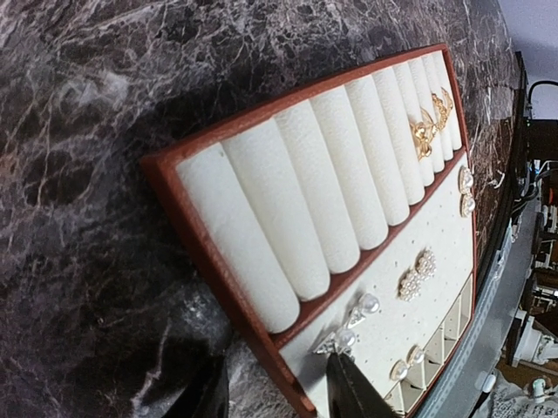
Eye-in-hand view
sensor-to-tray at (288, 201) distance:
3.1 inches
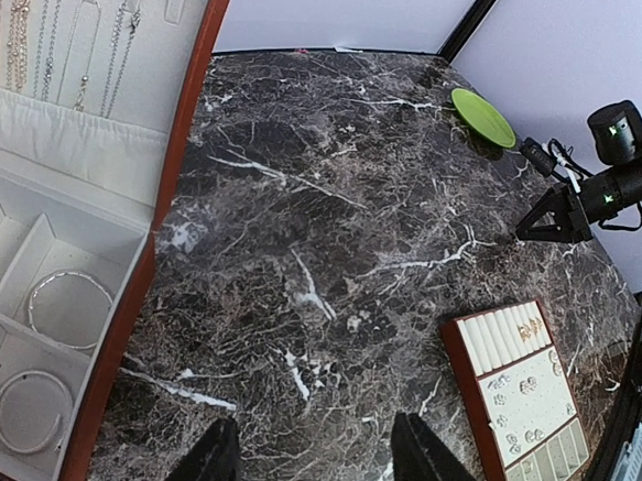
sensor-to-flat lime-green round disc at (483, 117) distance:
25.5 inches
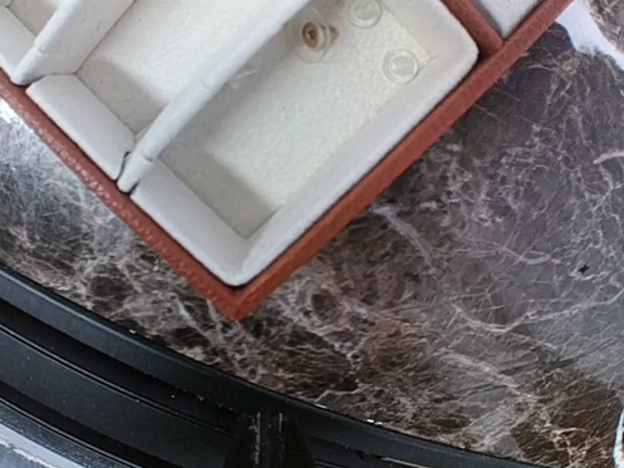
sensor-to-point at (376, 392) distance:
4.1 inches
